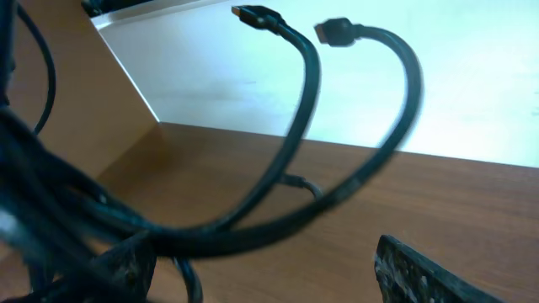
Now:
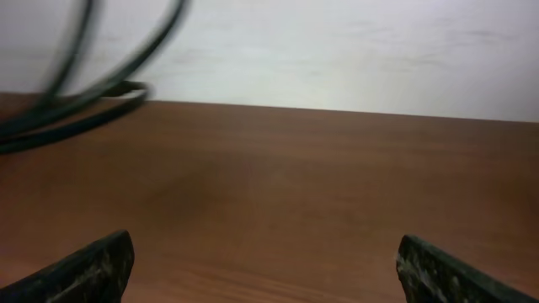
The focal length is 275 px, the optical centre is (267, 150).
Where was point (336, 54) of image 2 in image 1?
[497, 97]
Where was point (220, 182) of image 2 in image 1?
[340, 229]
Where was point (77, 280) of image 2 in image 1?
on the gripper
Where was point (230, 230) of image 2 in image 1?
[349, 287]
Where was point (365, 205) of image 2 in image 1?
out of view
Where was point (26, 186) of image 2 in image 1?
[173, 203]
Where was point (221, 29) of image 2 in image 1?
[355, 72]
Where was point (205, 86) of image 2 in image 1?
[329, 126]
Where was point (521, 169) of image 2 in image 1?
out of view
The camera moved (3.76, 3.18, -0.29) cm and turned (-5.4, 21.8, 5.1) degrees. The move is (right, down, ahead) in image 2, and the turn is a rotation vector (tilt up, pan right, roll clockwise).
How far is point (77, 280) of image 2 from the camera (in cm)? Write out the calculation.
Match in image 1: it moves with the camera, so can't triangulate
Estimated depth ≈ 6.6 cm
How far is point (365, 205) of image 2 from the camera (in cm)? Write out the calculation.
Match in image 1: out of view, so can't triangulate
Estimated depth ≈ 47.5 cm
